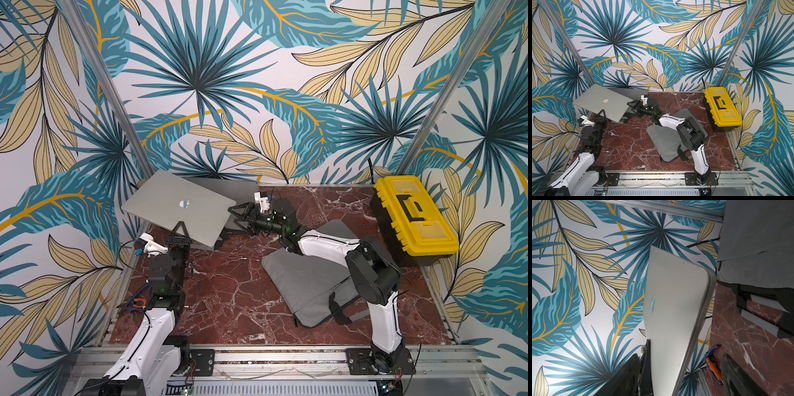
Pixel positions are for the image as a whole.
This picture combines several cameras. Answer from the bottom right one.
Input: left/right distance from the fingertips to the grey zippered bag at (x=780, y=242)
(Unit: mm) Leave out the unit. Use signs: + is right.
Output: 172
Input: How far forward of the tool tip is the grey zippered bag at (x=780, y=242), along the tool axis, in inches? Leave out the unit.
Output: 5.8
